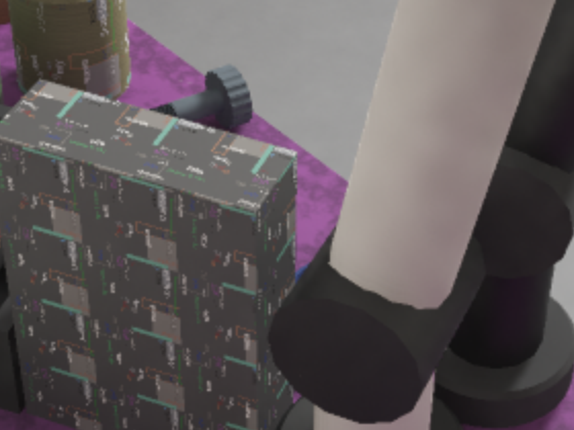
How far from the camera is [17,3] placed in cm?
122.6

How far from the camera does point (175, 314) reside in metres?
0.932

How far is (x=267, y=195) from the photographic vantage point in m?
0.865

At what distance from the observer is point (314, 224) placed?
46.86 inches

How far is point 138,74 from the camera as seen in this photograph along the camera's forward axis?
1.325 m

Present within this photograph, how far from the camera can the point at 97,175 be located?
885mm

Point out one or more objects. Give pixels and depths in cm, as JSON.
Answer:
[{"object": "box", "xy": [146, 273], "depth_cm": 92.0}]

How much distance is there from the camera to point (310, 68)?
8.418 feet

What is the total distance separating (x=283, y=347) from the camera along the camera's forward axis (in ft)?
2.913

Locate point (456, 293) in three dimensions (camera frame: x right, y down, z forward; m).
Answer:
(0.094, 0.044, 0.888)

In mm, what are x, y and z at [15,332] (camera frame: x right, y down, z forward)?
(-164, 72, 1003)
